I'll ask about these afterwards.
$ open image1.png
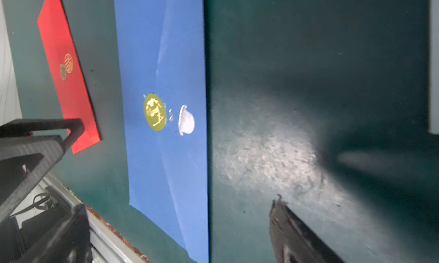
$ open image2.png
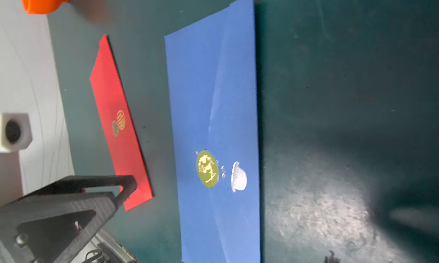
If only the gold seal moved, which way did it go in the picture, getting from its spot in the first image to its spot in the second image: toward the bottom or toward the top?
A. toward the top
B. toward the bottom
B
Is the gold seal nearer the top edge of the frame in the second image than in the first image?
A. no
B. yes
A
